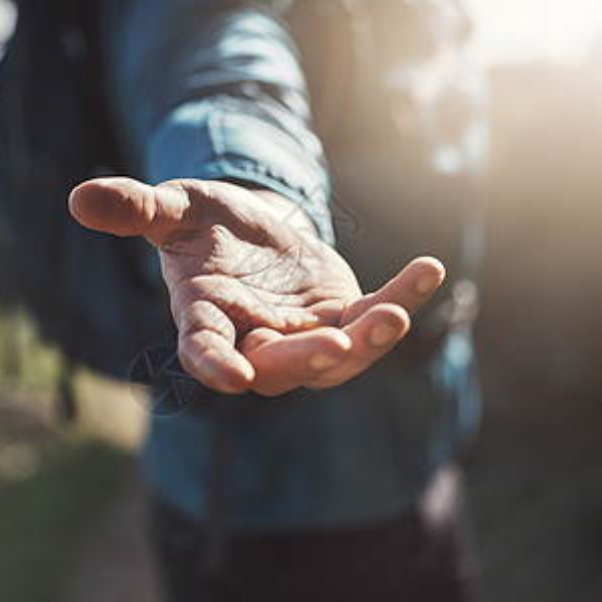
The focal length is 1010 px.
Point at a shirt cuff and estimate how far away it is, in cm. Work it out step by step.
Position in the image: (243, 153)
Edges: (157, 127), (328, 181)
Apparent size = √((328 − 157)² + (181 − 127)²) = 179 px
True size ≈ 10.0 cm
Depth = focal length × true size / apparent size = 1010 × 10.0 / 179 = 56.4 cm
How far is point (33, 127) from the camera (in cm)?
76.8
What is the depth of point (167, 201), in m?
0.484
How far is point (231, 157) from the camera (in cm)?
54.8
